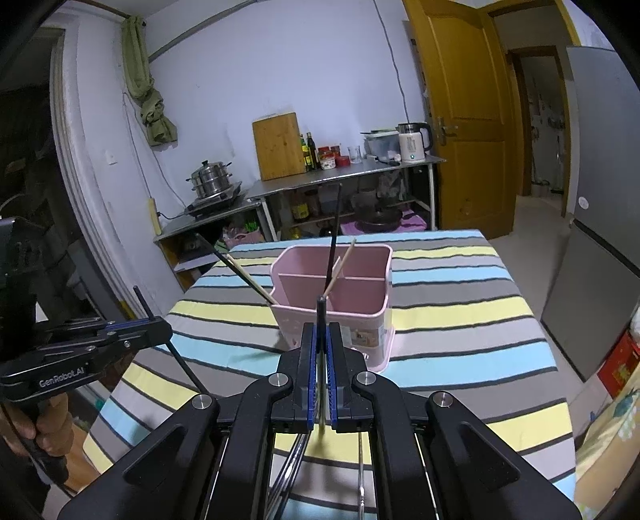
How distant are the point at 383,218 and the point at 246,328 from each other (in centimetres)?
124.0

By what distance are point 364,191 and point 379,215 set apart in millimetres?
265

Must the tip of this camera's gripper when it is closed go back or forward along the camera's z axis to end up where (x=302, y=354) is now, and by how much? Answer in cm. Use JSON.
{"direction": "back", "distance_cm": 3.9}

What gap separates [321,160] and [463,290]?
1.41m

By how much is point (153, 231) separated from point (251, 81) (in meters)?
1.19

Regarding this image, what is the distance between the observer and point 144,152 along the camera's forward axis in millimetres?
1205

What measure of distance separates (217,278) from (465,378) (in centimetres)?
57.5

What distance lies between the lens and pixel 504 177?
139.5 cm

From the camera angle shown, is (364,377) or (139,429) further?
(139,429)

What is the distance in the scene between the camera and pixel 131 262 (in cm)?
106.7

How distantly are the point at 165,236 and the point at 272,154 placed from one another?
875 millimetres

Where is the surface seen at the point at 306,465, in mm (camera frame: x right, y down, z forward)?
(-13, 218, 208)

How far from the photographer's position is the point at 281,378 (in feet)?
0.25

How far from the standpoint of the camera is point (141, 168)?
1.18 meters

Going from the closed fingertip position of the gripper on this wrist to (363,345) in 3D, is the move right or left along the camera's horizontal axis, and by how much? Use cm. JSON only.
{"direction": "right", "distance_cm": 5.0}

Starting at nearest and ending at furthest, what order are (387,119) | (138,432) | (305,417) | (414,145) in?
(305,417)
(138,432)
(414,145)
(387,119)

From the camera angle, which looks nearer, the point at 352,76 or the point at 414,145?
the point at 414,145

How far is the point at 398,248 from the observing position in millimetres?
558

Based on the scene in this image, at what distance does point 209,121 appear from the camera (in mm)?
1380

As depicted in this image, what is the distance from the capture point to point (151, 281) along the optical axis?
3.977 feet

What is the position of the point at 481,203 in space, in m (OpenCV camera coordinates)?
(1.215, -0.485, 1.497)

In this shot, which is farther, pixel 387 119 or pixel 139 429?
pixel 387 119

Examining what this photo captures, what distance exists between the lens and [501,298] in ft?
1.07

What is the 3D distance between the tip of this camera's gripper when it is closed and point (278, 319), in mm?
186

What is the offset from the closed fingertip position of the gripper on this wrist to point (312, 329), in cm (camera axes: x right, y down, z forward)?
(-0.4, -0.8, -1.7)

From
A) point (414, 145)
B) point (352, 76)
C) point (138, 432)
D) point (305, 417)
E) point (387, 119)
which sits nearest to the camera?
point (305, 417)

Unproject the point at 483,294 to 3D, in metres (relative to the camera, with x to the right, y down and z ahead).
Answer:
(0.278, 0.044, 0.348)
